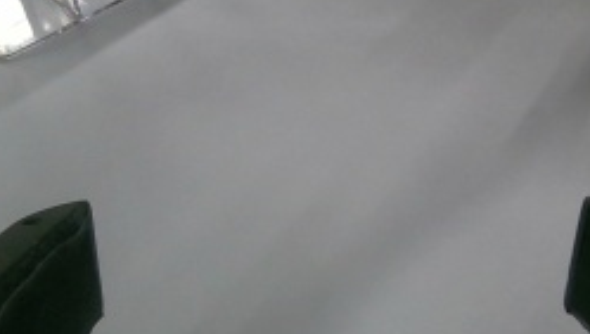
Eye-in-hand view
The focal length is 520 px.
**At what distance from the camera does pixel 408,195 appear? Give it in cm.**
20.4 cm.

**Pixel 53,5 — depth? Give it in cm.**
22.2 cm.

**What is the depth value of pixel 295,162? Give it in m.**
0.207 m.

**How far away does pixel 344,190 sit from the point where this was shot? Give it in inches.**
7.9 in.

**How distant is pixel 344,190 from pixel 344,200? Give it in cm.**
0.4 cm.

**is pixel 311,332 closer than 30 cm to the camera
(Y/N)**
Y.

